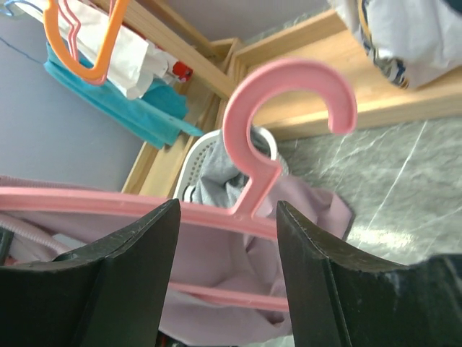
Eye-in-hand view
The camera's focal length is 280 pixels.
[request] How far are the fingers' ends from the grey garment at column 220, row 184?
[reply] The straight-line distance between the gripper tips and the grey garment at column 220, row 184 is 13.5in.
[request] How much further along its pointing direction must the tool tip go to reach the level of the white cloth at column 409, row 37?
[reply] The remaining forward travel before the fingers are even with the white cloth at column 409, row 37 is 7.9in.
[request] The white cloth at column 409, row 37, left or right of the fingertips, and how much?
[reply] The lateral shift required before the jaws line up with the white cloth at column 409, row 37 is 6.9in to the right.
